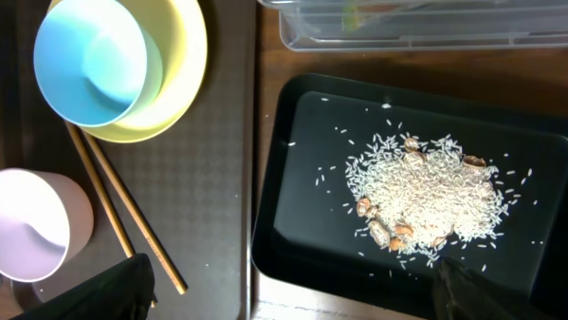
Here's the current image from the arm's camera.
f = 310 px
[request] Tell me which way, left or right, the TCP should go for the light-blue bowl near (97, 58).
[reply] left
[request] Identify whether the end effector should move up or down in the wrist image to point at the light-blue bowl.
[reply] up
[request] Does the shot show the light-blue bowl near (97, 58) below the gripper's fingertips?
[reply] no
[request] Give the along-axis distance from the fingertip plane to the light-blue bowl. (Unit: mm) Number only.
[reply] 273
